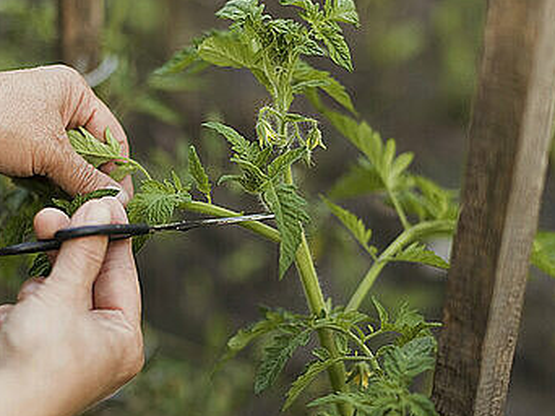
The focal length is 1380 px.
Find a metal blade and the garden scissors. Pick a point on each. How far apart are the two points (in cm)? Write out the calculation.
Metal blade: pixel (211, 221), depth ≈ 67.4 cm
Garden scissors: pixel (120, 231), depth ≈ 66.9 cm
Gap in the image plane ≈ 4.4 cm
Depth gap = 67.4 - 66.9 = 0.5 cm
Straight-line distance = √(gap in the image plane² + depth gap²) = √(4.4² + 0.5²) = 4.4 cm
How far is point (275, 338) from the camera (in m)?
0.681
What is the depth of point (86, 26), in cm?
96.3
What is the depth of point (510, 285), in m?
0.635
